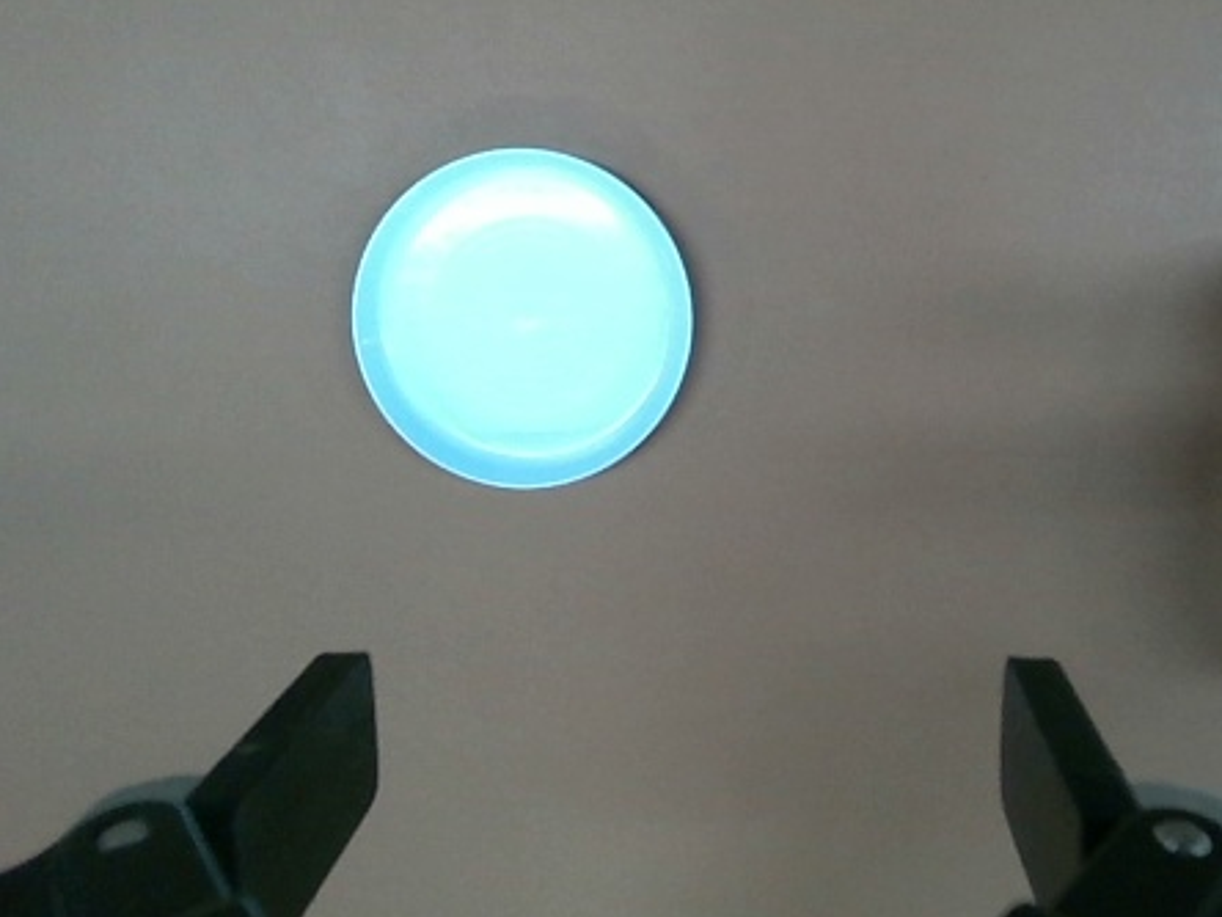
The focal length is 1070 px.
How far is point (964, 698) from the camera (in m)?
0.613
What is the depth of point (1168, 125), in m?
0.589
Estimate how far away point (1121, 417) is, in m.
0.601
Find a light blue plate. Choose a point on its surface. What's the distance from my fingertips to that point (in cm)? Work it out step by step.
Where the fingertips would meet: pixel (687, 718), depth ≈ 16.4 cm
Light blue plate: pixel (521, 290), depth ≈ 59.2 cm
Ahead = object depth − fingertip depth = 59.2 − 16.4 = 42.8 cm
Right of the fingertips ≈ -11.9 cm
Down from the fingertips ≈ -7.6 cm
Distance = √(ahead² + right² + down²) = √(42.8² + (-11.9)² + (-7.6)²) = 45.1 cm
